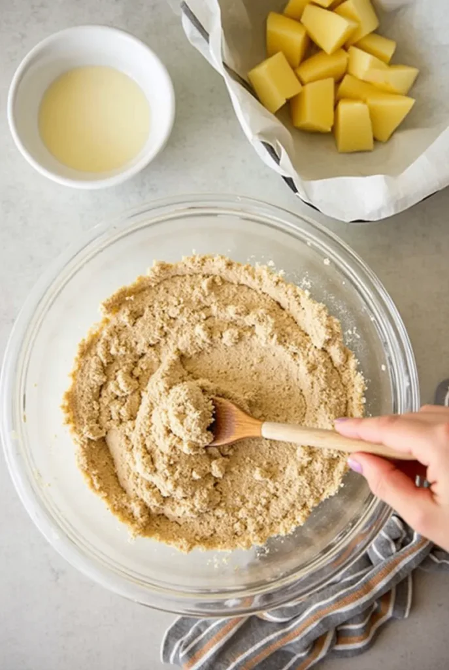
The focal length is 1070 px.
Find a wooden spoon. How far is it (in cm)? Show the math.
Position in the image: (303, 436)
Edge pixels: (215, 419), (414, 457)
Apparent span = √((414 - 215)² + (457 - 419)²) = 203 px
Physical span ≈ 11.5 cm
Distance = focal length × physical span / apparent span = 1070 × 11.5 / 203 = 60.6 cm
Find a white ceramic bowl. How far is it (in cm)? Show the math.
Position in the image: (78, 56)
Edge pixels: (10, 123), (165, 70)
Apparent span = √((165 - 10)² + (123 - 70)²) = 164 px
Physical span ≈ 10.0 cm
Distance = focal length × physical span / apparent span = 1070 × 10.0 / 164 = 65.2 cm
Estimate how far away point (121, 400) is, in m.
0.641
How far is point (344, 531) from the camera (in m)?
0.658
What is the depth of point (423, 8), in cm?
67.1
